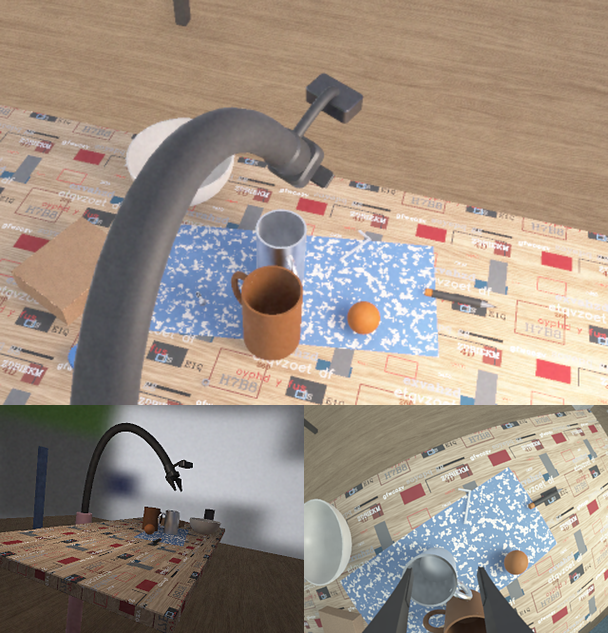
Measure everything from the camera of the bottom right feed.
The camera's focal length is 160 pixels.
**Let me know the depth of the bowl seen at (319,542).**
Around 11.8 inches

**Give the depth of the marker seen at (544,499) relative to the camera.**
Around 12.4 inches

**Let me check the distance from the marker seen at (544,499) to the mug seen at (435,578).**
Around 10.9 inches

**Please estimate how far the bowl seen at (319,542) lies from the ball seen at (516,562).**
Around 17.1 inches

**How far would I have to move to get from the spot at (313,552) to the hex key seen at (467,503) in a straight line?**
Around 14.9 inches

